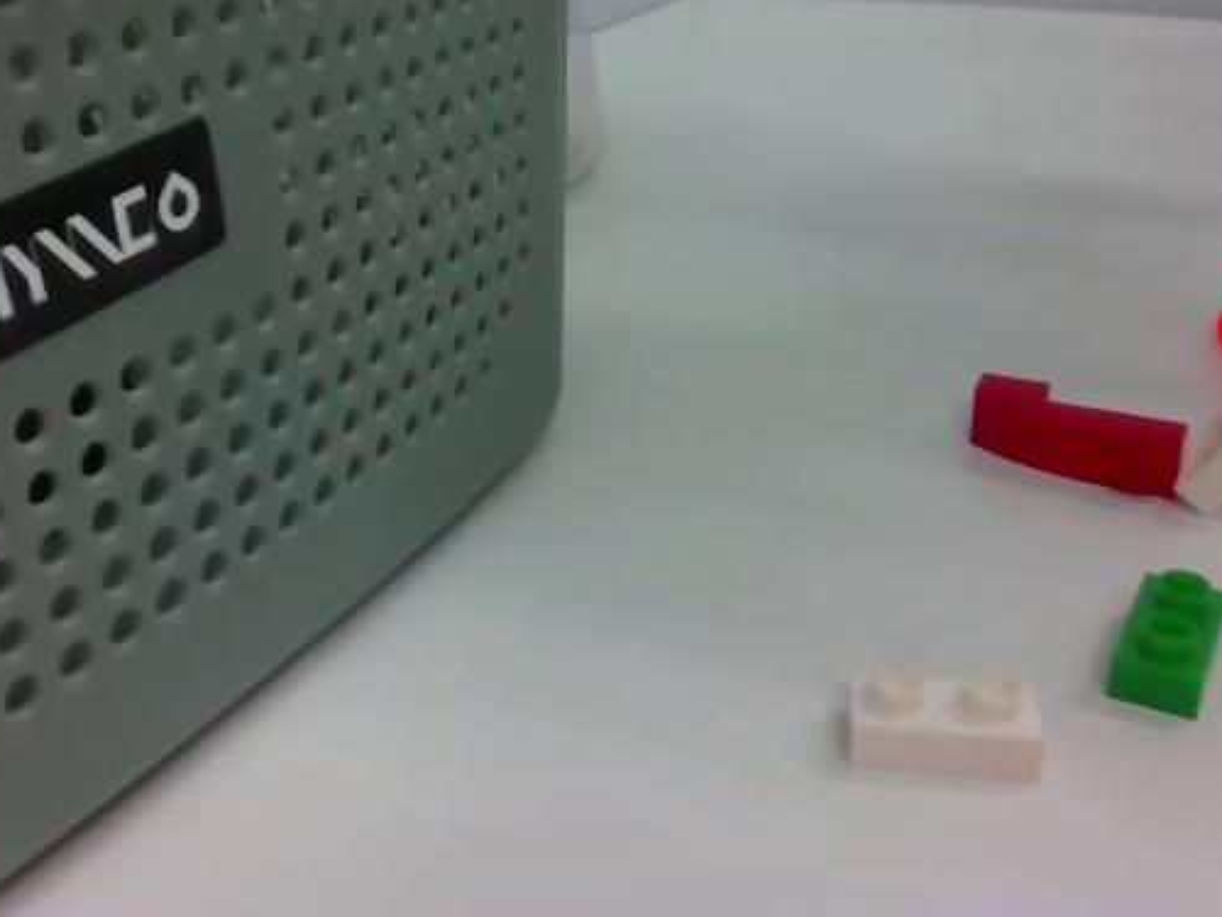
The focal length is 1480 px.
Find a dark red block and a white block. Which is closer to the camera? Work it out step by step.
Dark red block: pixel (1079, 436), depth: about 34.9 cm
White block: pixel (944, 725), depth: about 25.9 cm
Compare the depths: 25.9 < 34.9
Closer to the camera: white block
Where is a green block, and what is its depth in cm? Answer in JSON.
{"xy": [1171, 641], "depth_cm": 27.2}
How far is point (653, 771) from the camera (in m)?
0.265
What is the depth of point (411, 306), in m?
0.299
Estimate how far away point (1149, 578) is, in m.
0.295
